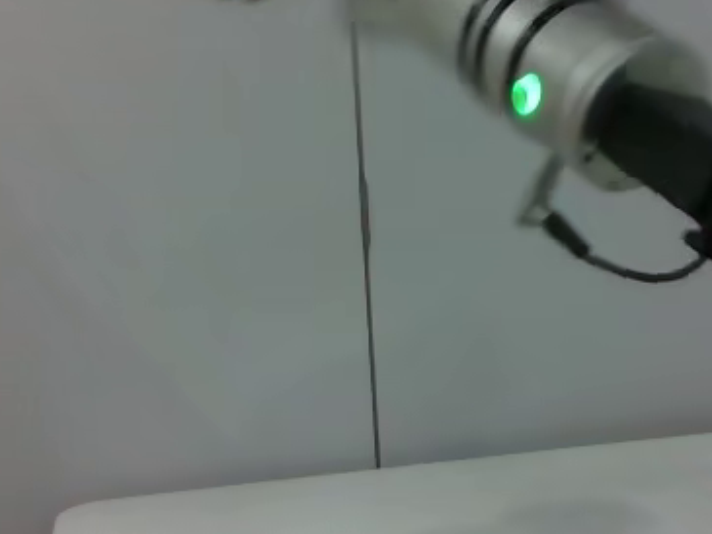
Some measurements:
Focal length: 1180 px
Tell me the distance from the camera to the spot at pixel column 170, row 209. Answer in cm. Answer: 82.5
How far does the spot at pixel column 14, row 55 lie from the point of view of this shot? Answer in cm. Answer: 79.4
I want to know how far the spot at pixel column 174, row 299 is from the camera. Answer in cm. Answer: 83.4
